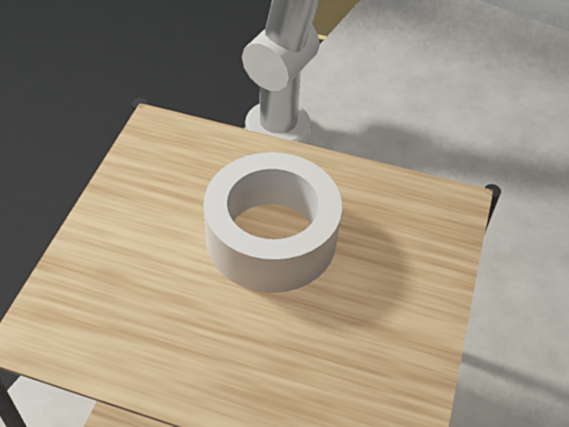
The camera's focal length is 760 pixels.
* **depth to point x=178, y=373:** 58.1 cm.
* **depth to point x=206, y=316:** 61.3 cm.
* **depth to point x=211, y=19:** 270.6 cm.
* **depth to point x=285, y=108:** 107.2 cm.
* **depth to point x=182, y=92:** 246.2 cm.
* **depth to point x=303, y=248:** 60.0 cm.
* **point-to-point distance point x=211, y=19–point x=178, y=373:** 228.2 cm.
* **measured depth of point x=355, y=165:** 72.3 cm.
